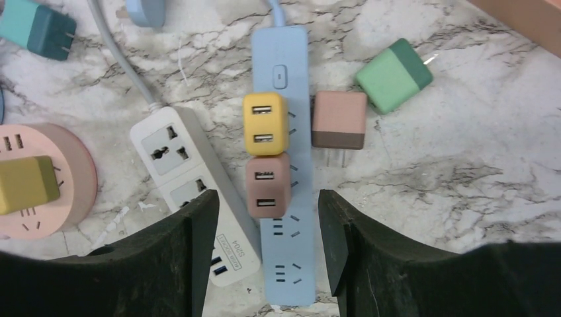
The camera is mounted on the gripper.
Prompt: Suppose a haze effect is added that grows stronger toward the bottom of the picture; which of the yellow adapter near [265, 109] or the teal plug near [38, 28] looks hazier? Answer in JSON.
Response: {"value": "the yellow adapter"}

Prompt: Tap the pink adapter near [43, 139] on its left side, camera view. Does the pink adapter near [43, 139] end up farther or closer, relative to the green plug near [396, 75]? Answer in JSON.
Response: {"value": "closer"}

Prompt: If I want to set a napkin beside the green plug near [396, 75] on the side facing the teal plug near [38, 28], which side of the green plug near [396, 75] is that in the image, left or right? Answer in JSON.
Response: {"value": "left"}

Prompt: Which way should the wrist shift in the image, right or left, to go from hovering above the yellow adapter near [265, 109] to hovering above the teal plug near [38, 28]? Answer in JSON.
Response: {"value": "left"}

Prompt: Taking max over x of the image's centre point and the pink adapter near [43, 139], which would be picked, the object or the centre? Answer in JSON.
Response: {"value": "the centre"}

